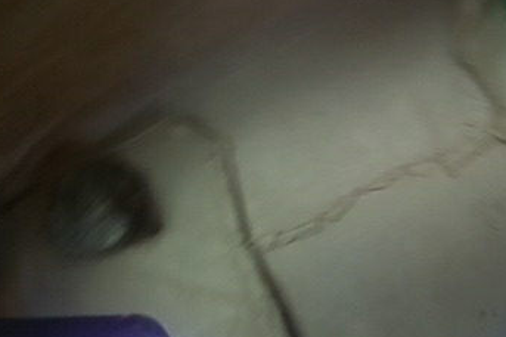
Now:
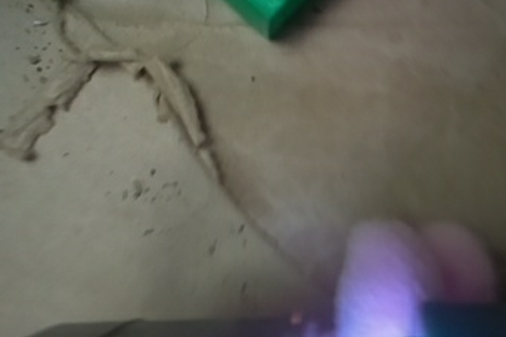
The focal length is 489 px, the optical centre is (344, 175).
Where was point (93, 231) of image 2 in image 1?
[472, 219]
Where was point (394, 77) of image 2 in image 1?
out of view
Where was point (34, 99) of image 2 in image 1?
[466, 146]
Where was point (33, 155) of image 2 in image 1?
[455, 173]
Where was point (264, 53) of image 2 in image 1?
out of view
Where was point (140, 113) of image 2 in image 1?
out of view
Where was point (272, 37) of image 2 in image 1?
out of view
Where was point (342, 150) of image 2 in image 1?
out of view
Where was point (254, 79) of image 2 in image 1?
out of view
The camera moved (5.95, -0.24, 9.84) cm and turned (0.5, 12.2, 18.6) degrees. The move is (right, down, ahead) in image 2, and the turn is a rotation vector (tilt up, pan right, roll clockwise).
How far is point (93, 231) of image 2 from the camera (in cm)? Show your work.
Match in image 1: (472, 219)
Lens distortion: too large to triangulate
Depth by eye: about 9.1 cm
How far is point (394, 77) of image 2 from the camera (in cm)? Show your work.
Match in image 1: out of view, so can't triangulate
Depth by eye: about 9.4 cm
